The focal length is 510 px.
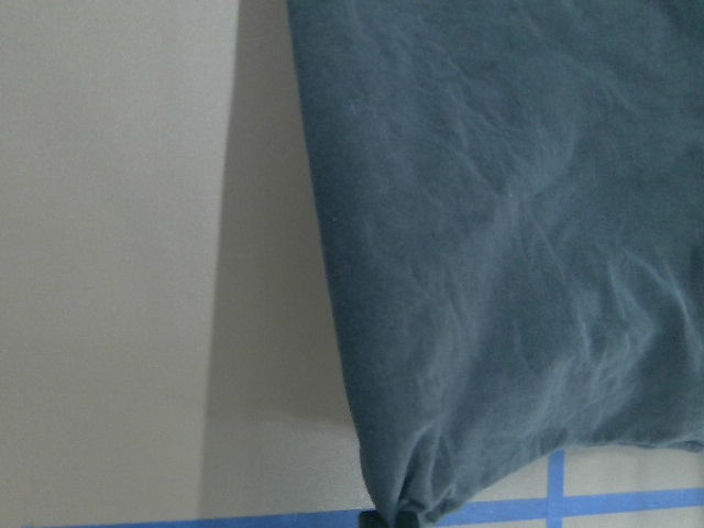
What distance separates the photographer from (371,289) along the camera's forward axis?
0.572 ft

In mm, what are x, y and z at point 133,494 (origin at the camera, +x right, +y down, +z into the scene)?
(-83, 87, 194)

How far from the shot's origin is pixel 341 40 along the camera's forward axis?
0.202m

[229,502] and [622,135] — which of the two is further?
[622,135]

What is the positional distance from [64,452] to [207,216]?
103mm

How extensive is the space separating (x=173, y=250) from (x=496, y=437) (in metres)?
0.146

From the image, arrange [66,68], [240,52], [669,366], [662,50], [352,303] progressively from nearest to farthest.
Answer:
[352,303], [66,68], [240,52], [669,366], [662,50]

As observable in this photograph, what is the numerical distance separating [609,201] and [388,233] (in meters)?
0.131

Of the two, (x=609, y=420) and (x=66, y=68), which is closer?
(x=66, y=68)

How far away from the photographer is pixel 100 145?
200 millimetres

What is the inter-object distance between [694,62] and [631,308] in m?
0.152

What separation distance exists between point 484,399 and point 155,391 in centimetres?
12.6

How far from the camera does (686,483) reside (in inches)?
11.33

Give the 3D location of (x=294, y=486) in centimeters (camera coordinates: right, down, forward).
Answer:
(-2.4, 9.2, 21.4)

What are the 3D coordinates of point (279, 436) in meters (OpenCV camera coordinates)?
(-0.030, 0.071, 0.214)

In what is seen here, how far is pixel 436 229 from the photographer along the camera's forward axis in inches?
7.61

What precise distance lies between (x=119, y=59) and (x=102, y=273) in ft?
0.282

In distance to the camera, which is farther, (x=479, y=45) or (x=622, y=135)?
(x=622, y=135)

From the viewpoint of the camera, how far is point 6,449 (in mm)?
181

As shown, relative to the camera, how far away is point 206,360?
8.13 inches

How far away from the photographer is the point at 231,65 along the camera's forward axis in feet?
0.721

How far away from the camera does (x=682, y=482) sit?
11.30 inches

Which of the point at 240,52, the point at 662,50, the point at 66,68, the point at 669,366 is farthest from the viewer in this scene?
the point at 662,50
